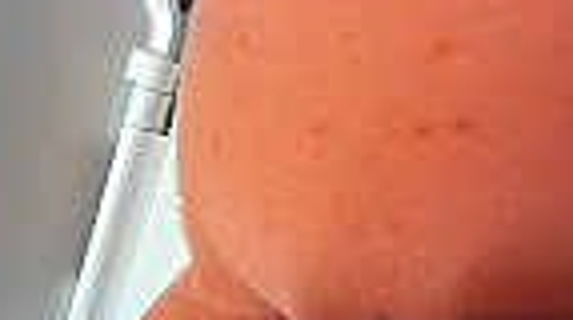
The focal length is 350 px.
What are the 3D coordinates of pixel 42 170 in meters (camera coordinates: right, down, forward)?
(-0.138, 0.006, 0.191)

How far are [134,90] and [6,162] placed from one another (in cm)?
7.8

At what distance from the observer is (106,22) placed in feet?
0.620

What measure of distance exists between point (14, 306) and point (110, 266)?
62mm

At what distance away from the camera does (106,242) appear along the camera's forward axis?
0.676 ft

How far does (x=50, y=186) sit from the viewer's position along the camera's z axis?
7.71 inches

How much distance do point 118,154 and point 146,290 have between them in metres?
0.083

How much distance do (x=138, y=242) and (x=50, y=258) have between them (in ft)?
0.182

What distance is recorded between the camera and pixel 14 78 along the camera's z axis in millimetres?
175

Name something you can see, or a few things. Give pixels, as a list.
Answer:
- sponge (394,138)

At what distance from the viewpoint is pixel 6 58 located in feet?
0.560

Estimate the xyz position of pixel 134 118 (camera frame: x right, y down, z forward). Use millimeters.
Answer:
(-88, -24, 199)

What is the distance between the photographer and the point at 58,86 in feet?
0.609

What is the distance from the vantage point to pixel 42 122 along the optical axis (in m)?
0.186

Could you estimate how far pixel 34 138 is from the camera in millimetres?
186
